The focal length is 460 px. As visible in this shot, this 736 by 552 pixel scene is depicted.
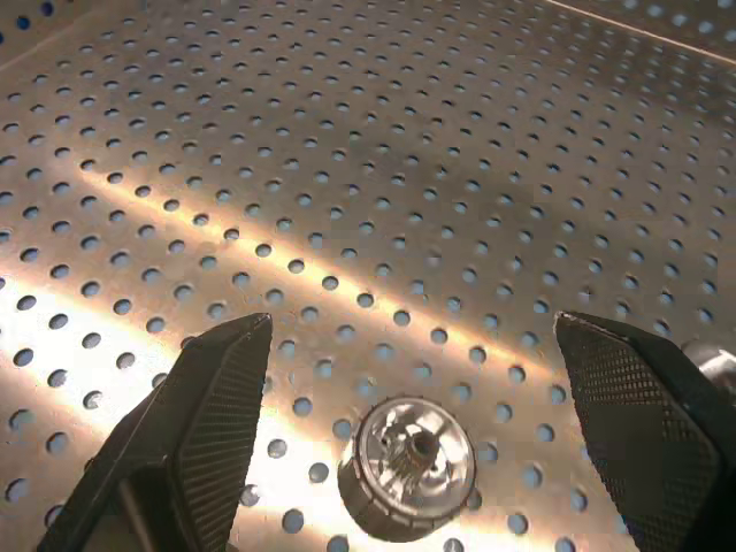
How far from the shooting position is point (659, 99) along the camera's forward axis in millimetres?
326

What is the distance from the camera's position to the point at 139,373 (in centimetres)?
19.4

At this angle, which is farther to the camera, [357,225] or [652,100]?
[652,100]

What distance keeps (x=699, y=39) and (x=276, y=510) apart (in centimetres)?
46.0

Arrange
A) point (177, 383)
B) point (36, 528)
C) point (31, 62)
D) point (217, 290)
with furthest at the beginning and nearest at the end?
point (31, 62), point (217, 290), point (36, 528), point (177, 383)

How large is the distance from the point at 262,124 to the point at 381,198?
0.289 feet

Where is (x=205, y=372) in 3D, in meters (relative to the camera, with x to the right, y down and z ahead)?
(-0.025, 0.016, 0.072)

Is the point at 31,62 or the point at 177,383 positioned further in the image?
the point at 31,62

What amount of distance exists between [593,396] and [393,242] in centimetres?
15.9

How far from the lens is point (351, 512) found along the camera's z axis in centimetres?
17.0

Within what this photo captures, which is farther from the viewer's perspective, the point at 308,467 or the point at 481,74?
the point at 481,74

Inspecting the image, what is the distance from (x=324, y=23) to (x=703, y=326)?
1.020ft

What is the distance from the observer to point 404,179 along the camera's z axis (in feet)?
0.858

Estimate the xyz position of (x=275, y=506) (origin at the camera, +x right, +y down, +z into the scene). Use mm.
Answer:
(-34, 90, 174)

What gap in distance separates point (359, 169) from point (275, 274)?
83 mm

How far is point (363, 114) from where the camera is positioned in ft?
0.951

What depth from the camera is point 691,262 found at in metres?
0.252

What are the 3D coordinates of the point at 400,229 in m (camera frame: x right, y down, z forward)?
(0.020, -0.024, 0.243)

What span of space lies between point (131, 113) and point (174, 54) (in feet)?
0.193

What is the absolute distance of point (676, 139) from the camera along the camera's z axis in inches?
11.99

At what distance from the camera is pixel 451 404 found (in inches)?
7.83

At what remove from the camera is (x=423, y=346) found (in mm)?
211

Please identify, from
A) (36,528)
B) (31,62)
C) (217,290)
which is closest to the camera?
(36,528)
